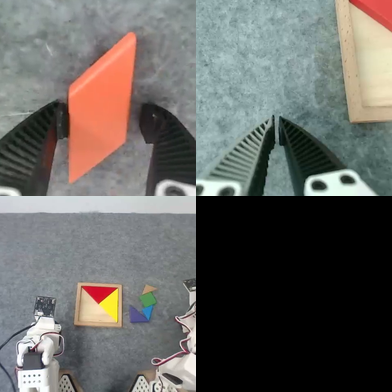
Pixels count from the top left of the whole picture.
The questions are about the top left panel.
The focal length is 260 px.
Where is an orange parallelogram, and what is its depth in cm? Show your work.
Pixel: (101, 105)
Opposite edges: (68, 104), (129, 110)
Size in the image = √((129 − 68)² + (110 − 104)²) = 61 px
Real size ≈ 2.5 cm
Depth = focal length × real size ÷ size in the image = 260 × 2.5 ÷ 61 = 10.7 cm
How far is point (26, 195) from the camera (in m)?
0.07
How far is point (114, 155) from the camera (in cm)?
12.0
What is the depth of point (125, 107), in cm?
10.5
